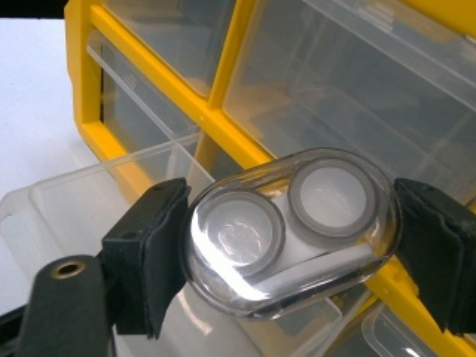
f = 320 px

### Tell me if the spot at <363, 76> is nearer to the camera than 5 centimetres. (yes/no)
No

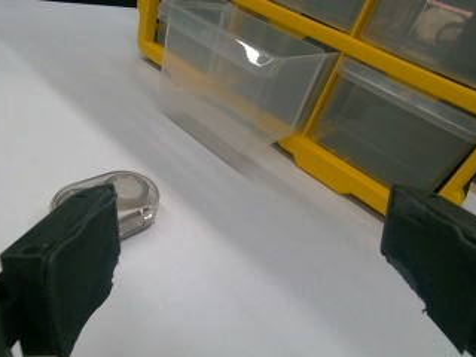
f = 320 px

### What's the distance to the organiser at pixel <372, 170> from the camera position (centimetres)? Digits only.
28.5

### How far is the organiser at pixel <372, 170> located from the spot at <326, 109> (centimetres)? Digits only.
6.7

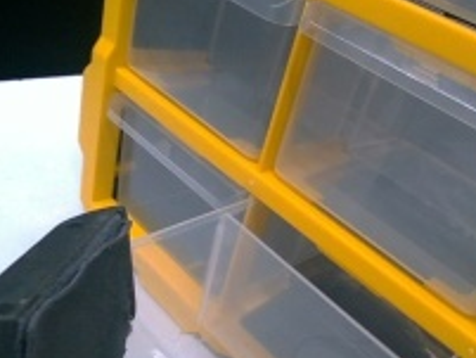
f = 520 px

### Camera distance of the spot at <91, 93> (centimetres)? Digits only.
32.6

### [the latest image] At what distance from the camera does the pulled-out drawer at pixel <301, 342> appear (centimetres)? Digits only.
22.4

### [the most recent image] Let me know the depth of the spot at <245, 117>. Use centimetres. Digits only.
25.0

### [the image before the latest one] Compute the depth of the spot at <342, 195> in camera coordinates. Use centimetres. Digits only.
29.9

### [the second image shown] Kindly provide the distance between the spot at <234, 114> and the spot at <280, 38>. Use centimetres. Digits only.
8.6

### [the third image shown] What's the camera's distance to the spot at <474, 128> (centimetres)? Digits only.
17.0

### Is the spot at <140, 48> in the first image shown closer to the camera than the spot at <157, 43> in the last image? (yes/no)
Yes

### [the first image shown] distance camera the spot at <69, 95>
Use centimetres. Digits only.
33.4

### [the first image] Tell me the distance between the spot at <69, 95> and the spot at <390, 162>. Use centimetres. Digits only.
32.1

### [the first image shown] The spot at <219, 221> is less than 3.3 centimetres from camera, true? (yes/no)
No

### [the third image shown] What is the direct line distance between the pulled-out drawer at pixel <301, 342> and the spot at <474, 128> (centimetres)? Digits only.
11.7

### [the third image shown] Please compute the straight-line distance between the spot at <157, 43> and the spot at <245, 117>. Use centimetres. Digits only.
7.4

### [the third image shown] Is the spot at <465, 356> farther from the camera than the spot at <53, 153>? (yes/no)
No

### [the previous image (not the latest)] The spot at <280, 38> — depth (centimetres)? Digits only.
27.8

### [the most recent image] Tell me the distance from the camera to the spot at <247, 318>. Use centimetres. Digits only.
24.6

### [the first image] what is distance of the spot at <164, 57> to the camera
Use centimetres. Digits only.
18.9

